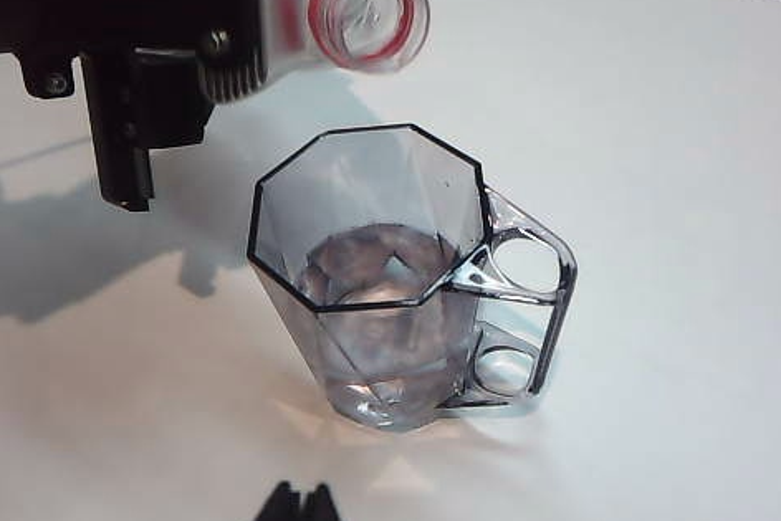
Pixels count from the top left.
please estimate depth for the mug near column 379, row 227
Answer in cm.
29.6 cm
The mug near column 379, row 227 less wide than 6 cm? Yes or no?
no
